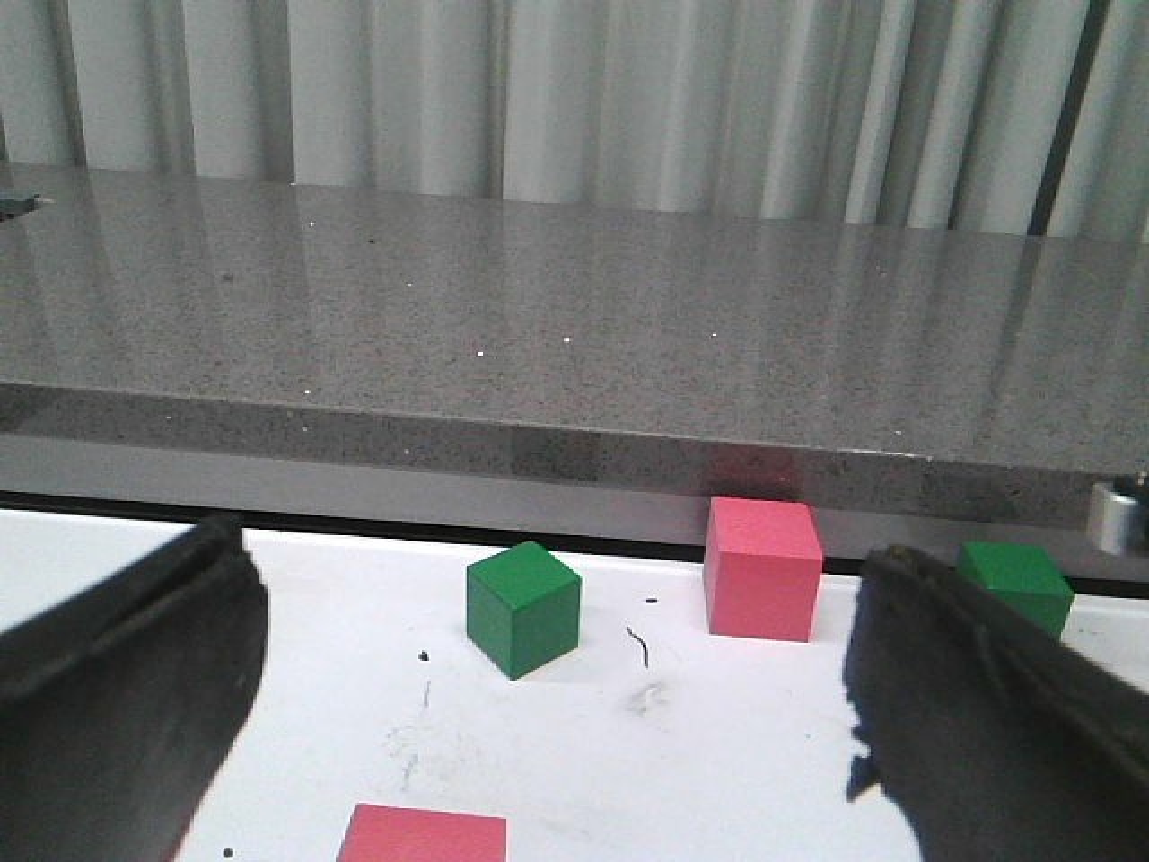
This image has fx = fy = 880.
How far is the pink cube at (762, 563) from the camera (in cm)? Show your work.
Real size ~ 8.2 cm
Edge pixels: (757, 637), (768, 501)
Size in the image = sqrt((768 - 757)**2 + (637 - 501)**2) = 136 px
Distance = focal length * real size / size in the image = 880 * 8.2 / 136 = 53.1 cm
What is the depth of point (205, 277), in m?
0.79
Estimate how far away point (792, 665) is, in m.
0.51
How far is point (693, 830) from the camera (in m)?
0.41
